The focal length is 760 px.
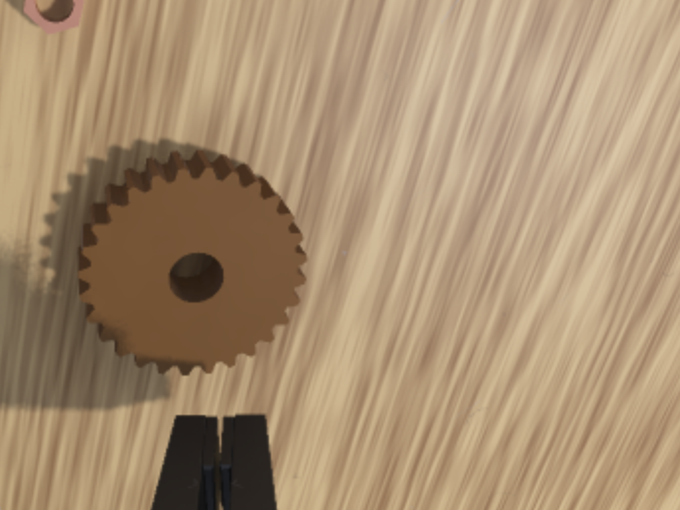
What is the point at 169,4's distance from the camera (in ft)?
0.457

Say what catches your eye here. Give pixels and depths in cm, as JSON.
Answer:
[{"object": "gear", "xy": [172, 228], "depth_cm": 14.5}, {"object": "nut", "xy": [44, 18], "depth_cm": 12.9}]

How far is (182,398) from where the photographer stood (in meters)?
0.176

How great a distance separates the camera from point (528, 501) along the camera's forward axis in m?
0.227

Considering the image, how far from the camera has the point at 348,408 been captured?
193 millimetres
